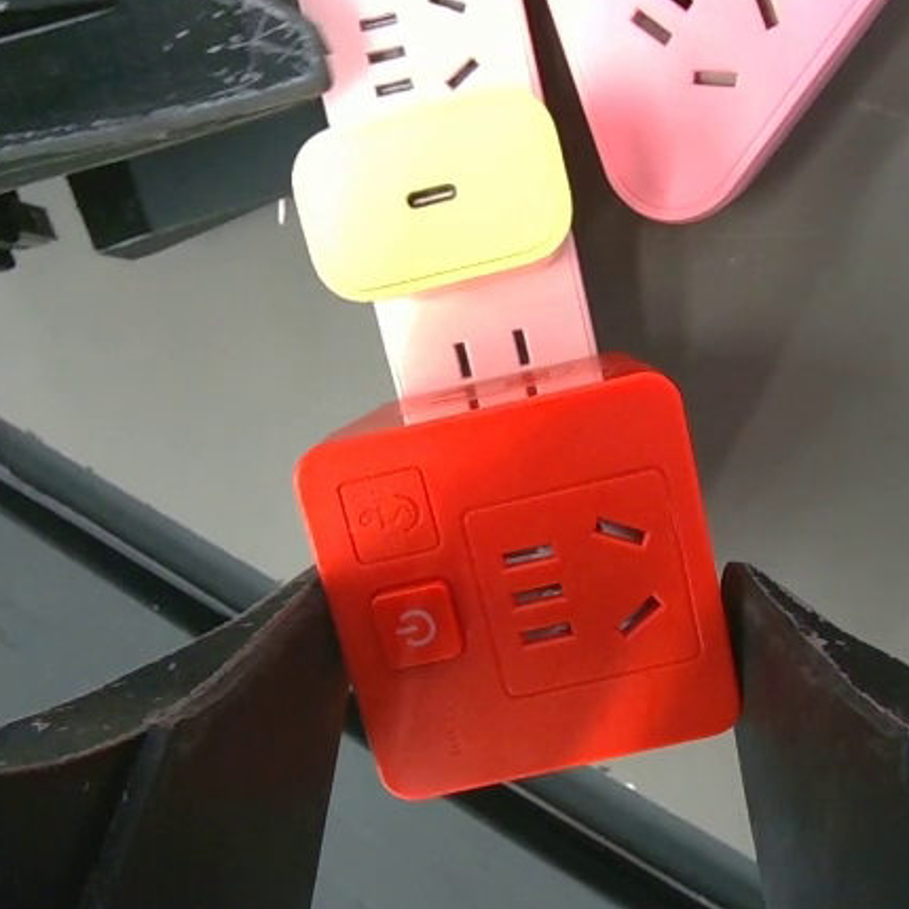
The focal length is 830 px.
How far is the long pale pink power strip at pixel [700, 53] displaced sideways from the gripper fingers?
Right by 28 millimeters.
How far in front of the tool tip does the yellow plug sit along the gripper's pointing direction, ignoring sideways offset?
About 42 millimeters.
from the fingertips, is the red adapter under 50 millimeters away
Yes.
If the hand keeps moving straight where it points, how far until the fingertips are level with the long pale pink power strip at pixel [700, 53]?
About 66 millimeters.
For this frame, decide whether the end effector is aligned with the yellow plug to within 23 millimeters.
No.
